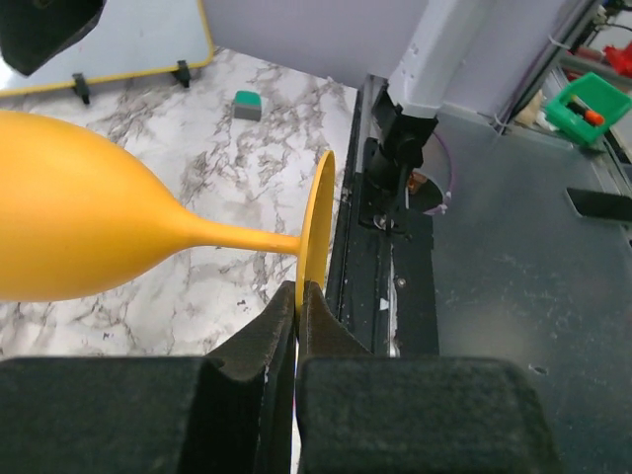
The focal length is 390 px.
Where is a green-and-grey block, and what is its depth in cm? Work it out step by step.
Position in the image: (247, 104)
Opposite edges: (233, 106), (261, 106)
Size in the image = 261 - 233 = 28 px
Real size ≈ 4.4 cm
Depth = focal length · real size / size in the image = 390 · 4.4 / 28 = 61.3 cm
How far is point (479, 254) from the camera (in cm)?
57.5
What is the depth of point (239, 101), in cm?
62.1
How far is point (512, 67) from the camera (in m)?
0.73
